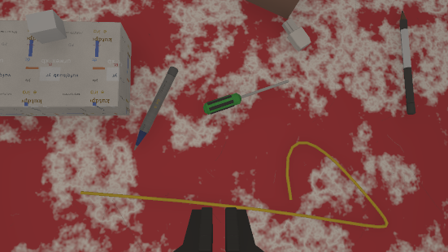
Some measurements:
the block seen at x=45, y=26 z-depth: 24.1 cm
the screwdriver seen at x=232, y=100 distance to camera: 30.8 cm
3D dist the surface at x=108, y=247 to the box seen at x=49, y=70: 18.1 cm
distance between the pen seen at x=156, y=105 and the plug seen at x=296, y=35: 17.5 cm
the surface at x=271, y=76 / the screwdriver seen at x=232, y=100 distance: 5.8 cm
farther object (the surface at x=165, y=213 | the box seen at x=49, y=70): The surface at x=165, y=213
